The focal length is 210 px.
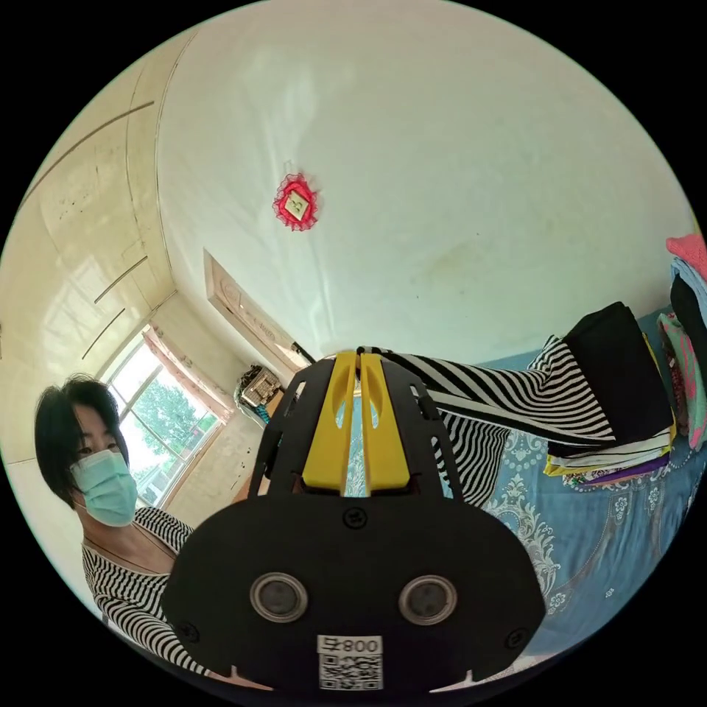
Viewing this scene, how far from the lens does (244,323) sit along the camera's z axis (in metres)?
2.14

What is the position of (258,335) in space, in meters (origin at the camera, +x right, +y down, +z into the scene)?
(-1.047, -0.249, 2.136)

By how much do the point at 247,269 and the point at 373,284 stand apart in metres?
0.90

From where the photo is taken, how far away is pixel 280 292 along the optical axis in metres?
1.17

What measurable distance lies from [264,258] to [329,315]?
0.49 meters

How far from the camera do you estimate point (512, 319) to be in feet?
1.91

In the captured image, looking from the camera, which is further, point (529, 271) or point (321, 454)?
point (529, 271)

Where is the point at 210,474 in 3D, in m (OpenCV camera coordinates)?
(-2.181, 1.780, 2.407)

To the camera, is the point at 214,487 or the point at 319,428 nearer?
the point at 319,428

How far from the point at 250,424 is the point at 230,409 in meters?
0.39

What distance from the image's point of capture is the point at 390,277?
0.74 m

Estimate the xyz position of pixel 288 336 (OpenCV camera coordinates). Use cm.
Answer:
(-55.1, -17.8, 168.9)

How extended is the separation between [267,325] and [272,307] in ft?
1.66

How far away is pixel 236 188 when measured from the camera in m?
0.71

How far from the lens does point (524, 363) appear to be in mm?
595

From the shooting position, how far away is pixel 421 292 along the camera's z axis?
2.345 ft

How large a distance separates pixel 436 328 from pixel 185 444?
3668 mm

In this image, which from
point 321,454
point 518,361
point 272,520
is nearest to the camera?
point 272,520

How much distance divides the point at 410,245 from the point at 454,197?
0.701 ft

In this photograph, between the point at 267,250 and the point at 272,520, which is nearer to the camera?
the point at 272,520

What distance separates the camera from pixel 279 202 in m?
0.69

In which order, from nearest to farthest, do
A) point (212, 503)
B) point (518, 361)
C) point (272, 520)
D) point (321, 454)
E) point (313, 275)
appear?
point (272, 520) → point (321, 454) → point (518, 361) → point (313, 275) → point (212, 503)

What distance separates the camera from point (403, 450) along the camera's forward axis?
0.07m
